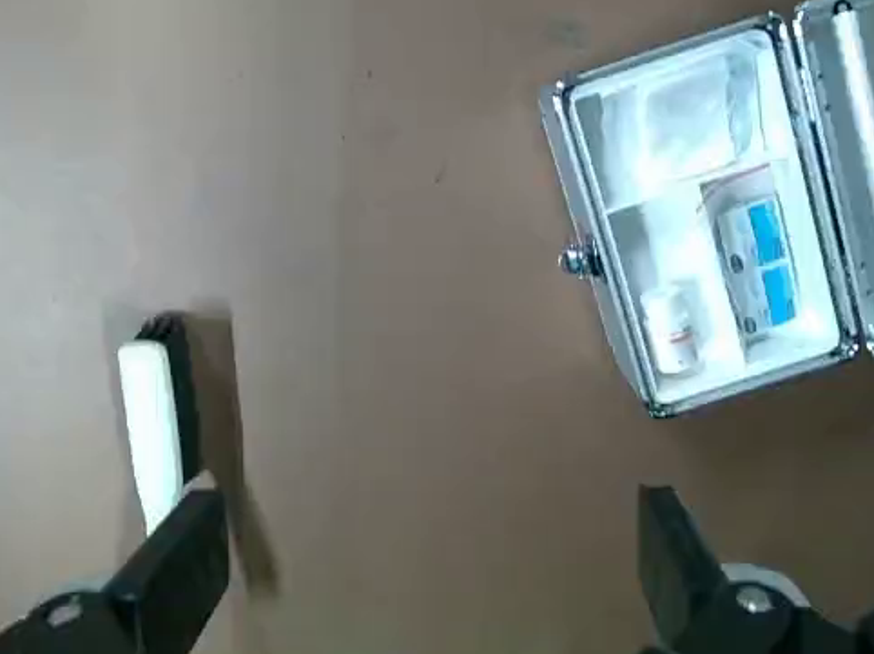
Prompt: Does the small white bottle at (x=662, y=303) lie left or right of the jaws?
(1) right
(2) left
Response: 1

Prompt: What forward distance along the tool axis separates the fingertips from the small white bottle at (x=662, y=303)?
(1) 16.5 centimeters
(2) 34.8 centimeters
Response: 2

